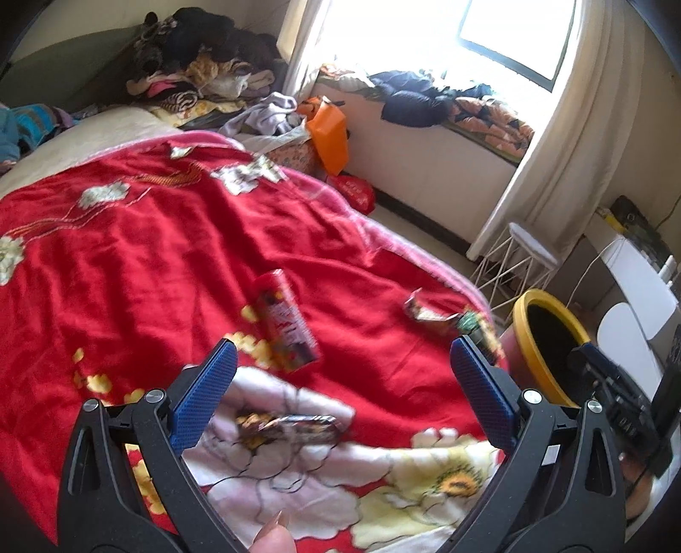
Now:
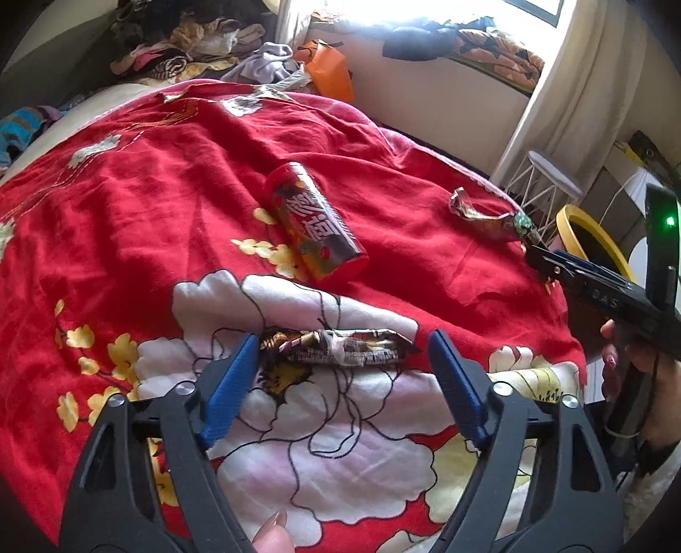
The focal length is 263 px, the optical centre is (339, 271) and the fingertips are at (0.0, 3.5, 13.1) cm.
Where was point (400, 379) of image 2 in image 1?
[336, 448]
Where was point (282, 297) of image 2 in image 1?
[258, 387]
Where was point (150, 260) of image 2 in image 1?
[161, 342]
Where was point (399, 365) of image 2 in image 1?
[335, 441]
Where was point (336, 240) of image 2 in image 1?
[300, 347]
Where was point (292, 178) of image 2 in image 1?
[273, 288]
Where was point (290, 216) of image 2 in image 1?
[268, 321]
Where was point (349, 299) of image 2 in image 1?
[306, 390]
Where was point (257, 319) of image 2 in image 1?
[239, 399]
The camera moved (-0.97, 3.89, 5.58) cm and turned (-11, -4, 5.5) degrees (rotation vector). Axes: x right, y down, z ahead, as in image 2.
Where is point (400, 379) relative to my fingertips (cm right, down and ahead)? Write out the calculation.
Match in image 1: (336, 448)
Lens distortion: too large to triangulate
Depth ~ 11.3 cm
Right of the camera ~ 2.8 cm
Down from the camera ~ 5.1 cm
Offset = (right, down, depth) - fingertips = (2.8, 5.1, 11.3) - (0.0, 3.5, 13.1) = (2.8, 1.6, -1.8) cm
Between the fingers? maybe
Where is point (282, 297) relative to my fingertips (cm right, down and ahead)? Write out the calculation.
Match in image 1: (258, 387)
Lens distortion: too large to triangulate
Depth ~ 12.2 cm
Right of the camera = (x - centre x) * depth / focal length = (282 - 339) * 12.2 / 263 = -2.6 cm
Down from the camera = (y - centre y) * depth / focal length = (297 - 271) * 12.2 / 263 = 1.2 cm
Offset = (right, down, depth) - fingertips = (-2.6, 1.2, 12.2) - (0.0, 3.5, 13.1) = (-2.6, -2.3, -0.9) cm
Between the fingers? no
